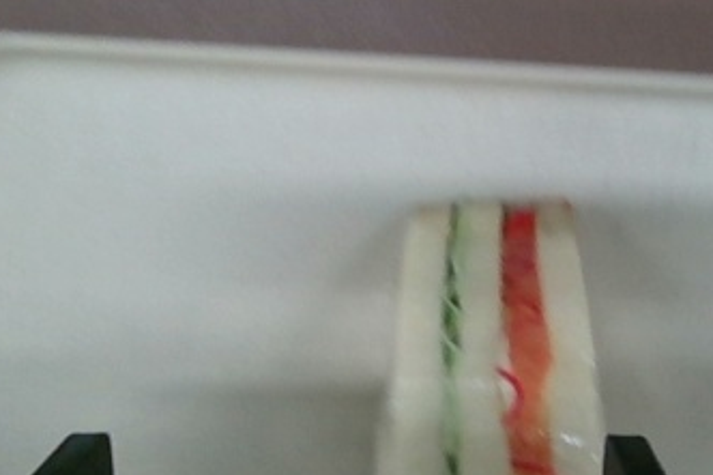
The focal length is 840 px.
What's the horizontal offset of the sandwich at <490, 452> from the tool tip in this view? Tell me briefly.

Roughly 2.5 centimeters to the right.

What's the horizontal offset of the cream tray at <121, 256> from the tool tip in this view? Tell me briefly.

Roughly 7.9 centimeters to the left.

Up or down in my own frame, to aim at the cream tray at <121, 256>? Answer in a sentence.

Go up to aim at the cream tray at <121, 256>.

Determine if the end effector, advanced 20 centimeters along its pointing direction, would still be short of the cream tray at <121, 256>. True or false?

False

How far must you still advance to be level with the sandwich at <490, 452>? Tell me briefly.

Around 0.8 centimeters forward.

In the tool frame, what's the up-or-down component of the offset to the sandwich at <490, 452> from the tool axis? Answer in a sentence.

Shift 0.5 centimeters down to line up.

